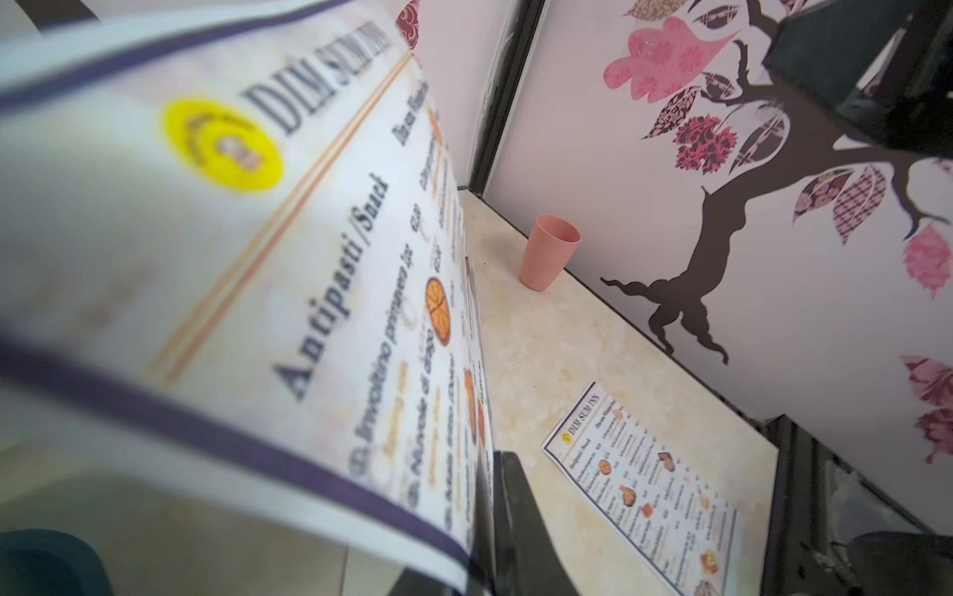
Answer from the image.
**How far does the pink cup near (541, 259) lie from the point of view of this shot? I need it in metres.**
Its depth is about 0.528 m.

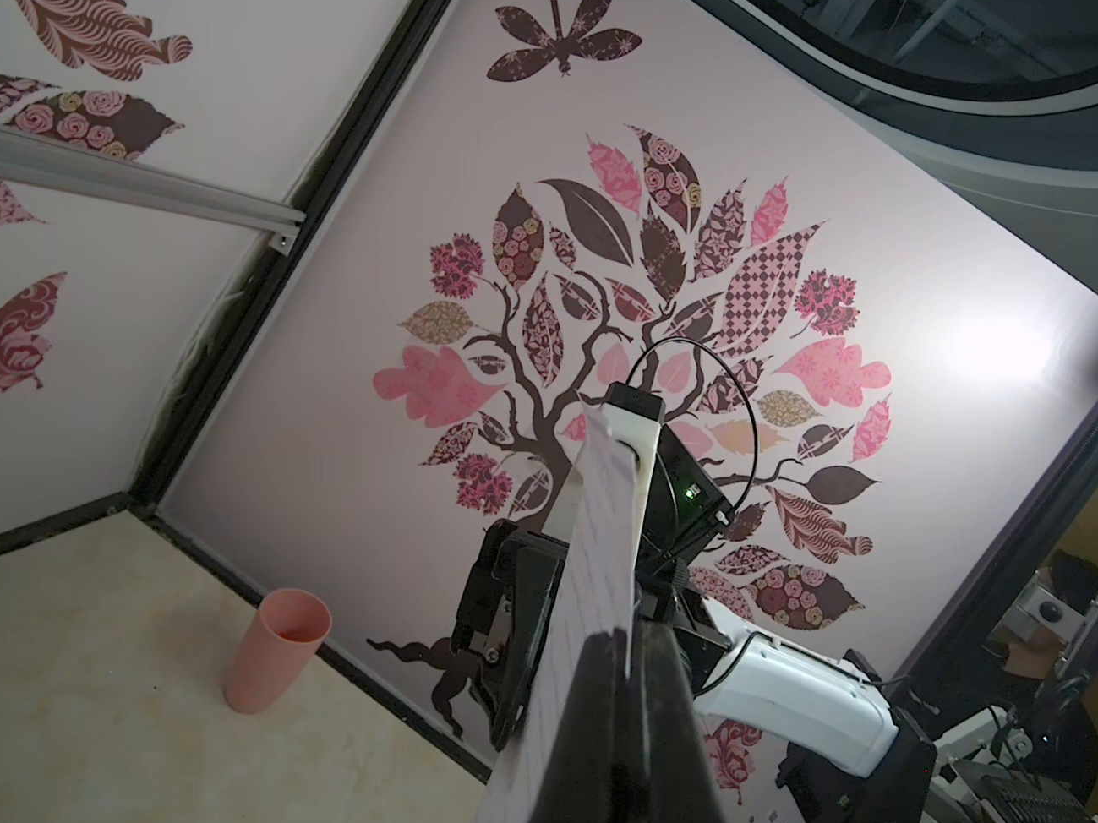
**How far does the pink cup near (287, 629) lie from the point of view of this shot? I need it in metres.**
Its depth is about 0.660 m.

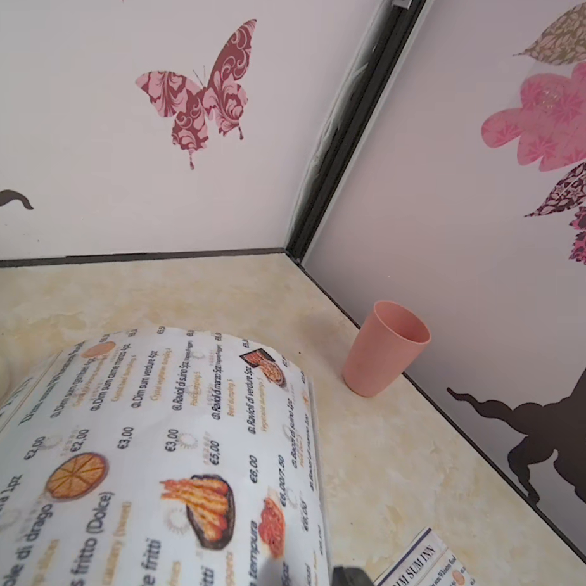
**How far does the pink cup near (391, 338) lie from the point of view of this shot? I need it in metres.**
Its depth is about 0.497 m.

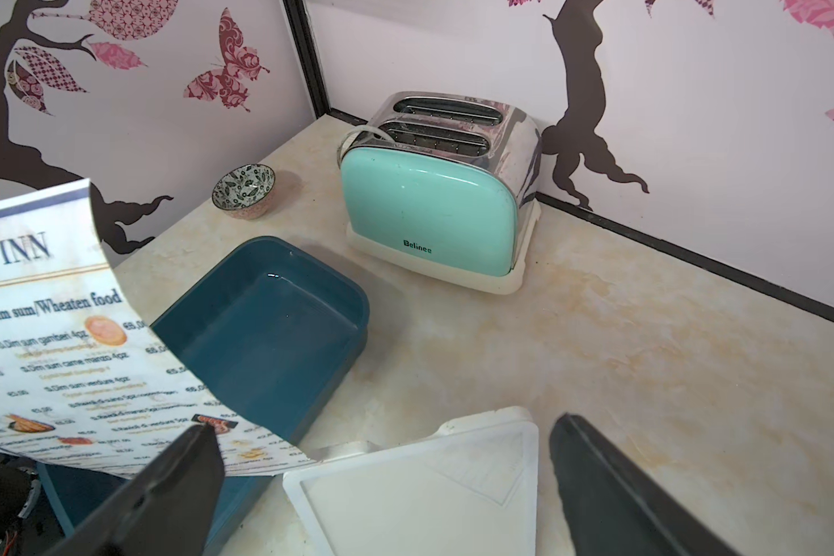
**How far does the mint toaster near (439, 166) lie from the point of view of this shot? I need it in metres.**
Its depth is about 0.449 m.

